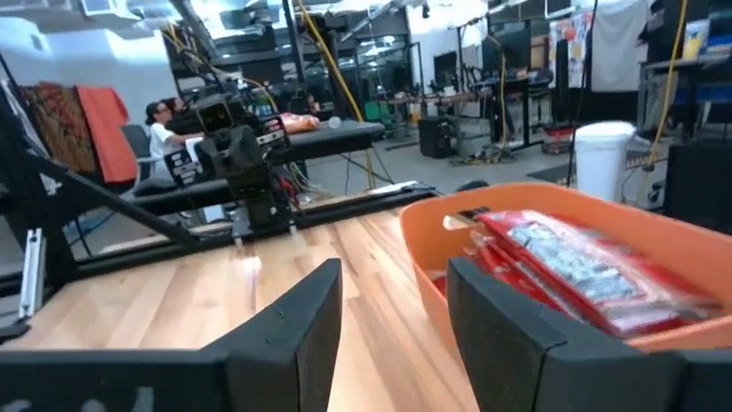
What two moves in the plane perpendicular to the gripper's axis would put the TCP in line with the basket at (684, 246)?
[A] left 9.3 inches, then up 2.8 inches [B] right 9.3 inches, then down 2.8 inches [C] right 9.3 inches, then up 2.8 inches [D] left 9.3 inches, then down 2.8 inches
[B] right 9.3 inches, then down 2.8 inches

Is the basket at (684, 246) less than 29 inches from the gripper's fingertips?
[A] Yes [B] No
[A] Yes

